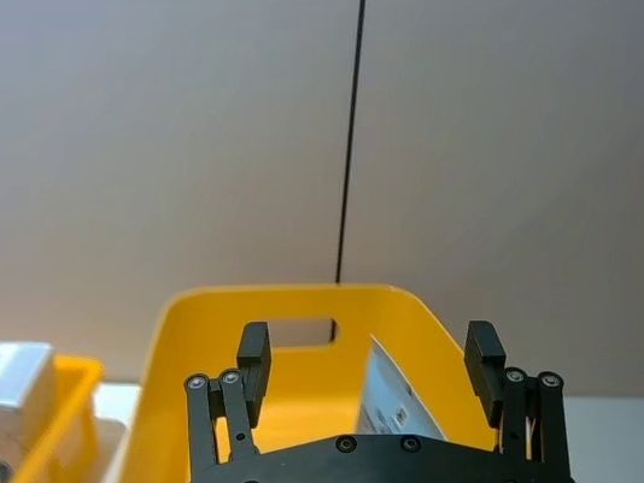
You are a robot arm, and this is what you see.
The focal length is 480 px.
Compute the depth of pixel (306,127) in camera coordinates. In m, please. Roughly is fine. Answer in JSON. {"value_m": 0.36}
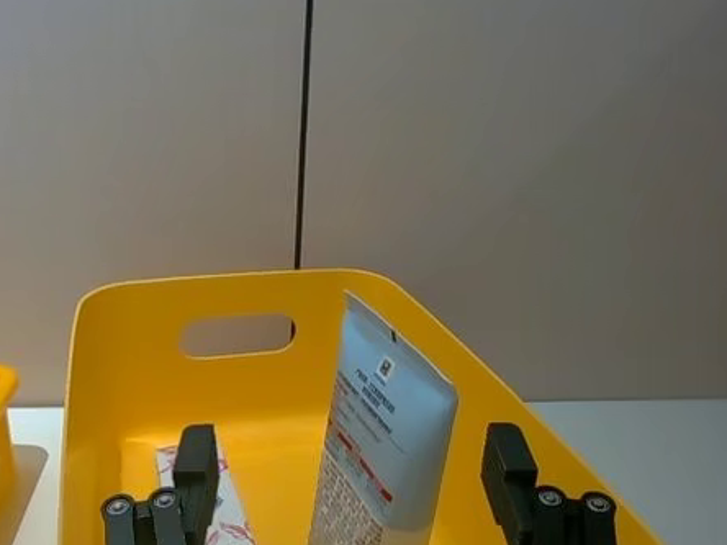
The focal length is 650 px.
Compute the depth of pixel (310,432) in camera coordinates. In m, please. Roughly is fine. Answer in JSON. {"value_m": 0.46}
